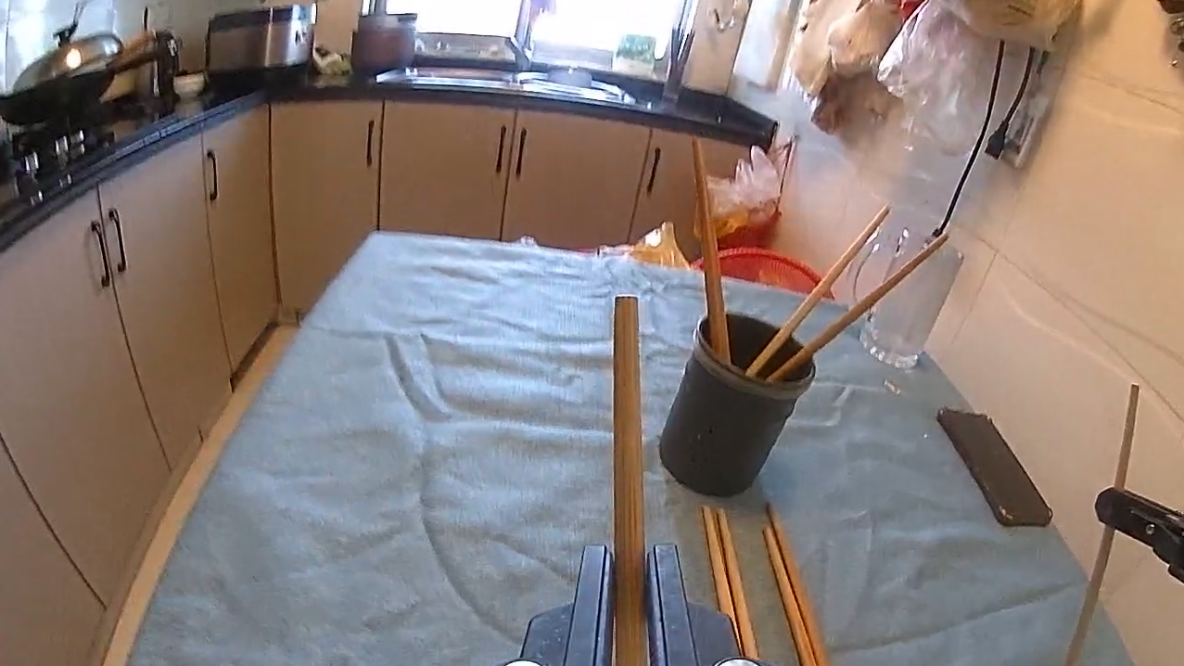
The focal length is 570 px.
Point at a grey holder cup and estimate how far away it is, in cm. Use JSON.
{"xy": [725, 422], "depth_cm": 34.8}
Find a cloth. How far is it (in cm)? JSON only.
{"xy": [411, 493], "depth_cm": 32.6}
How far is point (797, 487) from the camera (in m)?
0.412
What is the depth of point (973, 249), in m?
0.714
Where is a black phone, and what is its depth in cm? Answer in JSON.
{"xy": [1003, 481], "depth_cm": 46.4}
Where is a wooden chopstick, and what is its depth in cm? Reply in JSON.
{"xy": [822, 288], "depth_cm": 36.5}
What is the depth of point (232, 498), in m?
0.280
